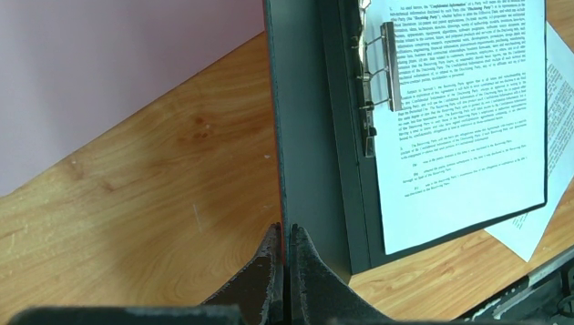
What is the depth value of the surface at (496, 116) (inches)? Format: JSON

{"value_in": 15.3}

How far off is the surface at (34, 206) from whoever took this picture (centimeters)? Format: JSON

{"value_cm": 25.5}

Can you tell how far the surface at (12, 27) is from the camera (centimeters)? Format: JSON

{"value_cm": 24.3}

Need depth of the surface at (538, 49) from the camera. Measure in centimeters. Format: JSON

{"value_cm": 39.9}

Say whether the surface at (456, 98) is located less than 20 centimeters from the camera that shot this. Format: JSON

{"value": false}

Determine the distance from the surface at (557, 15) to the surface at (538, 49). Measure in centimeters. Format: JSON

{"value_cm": 4.6}

